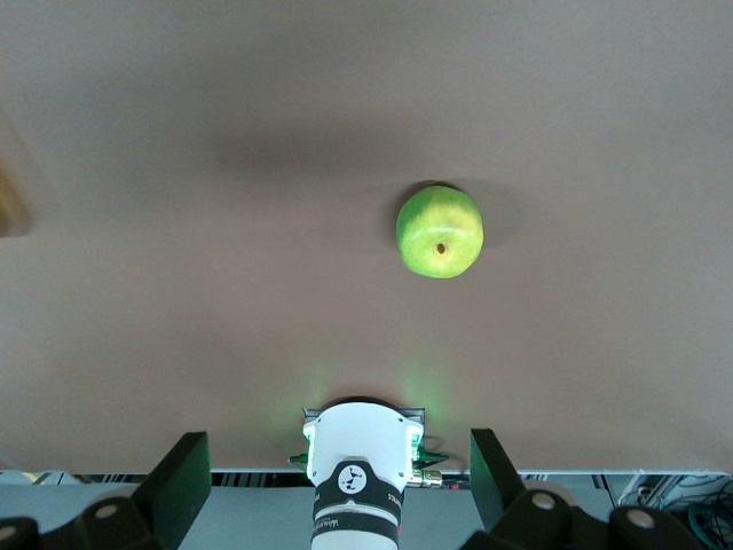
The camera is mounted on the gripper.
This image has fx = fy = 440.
(1) Give me the depth of the surface at <191, 392>. [centimetres] A rough figure will do. Use a full sentence.
Solution: The distance between the lens and the surface at <191, 392> is 68 cm.
(2) What's nearer the camera in this picture, the surface at <147, 375> or the surface at <328, 94>? Use a full sentence.
Solution: Comparing how far the surface at <147, 375> and the surface at <328, 94> are from the camera, the nearer is the surface at <328, 94>.
(3) depth of the surface at <49, 158>
[centimetres] A rough figure will do. Use a full sentence.
Solution: In camera coordinates, the surface at <49, 158> has a depth of 42 cm.
(4) The surface at <205, 234> and the surface at <171, 84>: which one is nearer to the camera? Use a full sentence.
Solution: Looking at the surface at <205, 234> and the surface at <171, 84>, what sits nearer the lens is the surface at <171, 84>.
